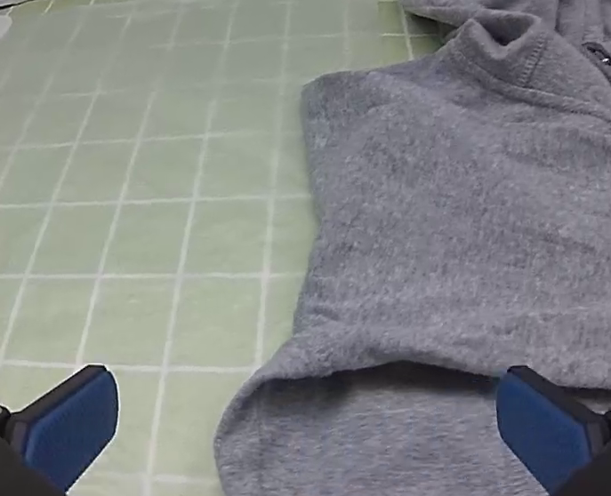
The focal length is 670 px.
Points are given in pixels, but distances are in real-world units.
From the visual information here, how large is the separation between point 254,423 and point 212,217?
118 millimetres

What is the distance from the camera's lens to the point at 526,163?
0.973 feet

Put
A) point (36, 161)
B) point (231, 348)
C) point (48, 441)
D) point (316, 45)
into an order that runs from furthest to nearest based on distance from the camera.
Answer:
point (316, 45), point (36, 161), point (231, 348), point (48, 441)

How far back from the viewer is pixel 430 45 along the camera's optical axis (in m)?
0.39

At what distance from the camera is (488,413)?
22.1 centimetres

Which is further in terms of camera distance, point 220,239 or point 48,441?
point 220,239

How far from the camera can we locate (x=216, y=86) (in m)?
0.38

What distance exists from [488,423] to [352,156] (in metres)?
0.13

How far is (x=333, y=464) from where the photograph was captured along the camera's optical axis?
0.692ft

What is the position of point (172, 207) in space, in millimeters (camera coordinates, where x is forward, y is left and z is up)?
(317, 64, 19)

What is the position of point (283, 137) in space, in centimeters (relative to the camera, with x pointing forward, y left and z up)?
(34.5, 1.2, 5.8)

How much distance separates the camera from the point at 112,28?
17.02 inches

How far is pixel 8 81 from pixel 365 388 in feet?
1.05

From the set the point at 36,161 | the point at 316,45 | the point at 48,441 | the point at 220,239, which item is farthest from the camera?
the point at 316,45

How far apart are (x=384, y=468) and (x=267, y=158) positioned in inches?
6.99

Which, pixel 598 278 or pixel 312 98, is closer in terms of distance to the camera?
pixel 598 278

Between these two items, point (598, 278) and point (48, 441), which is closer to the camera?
point (48, 441)

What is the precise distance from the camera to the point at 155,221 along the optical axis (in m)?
0.31

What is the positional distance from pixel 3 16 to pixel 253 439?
0.41m

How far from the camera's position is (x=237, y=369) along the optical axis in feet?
0.84

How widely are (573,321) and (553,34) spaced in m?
0.16

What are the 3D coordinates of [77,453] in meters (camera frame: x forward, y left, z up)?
(0.108, 0.040, -0.036)

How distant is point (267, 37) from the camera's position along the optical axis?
409 millimetres
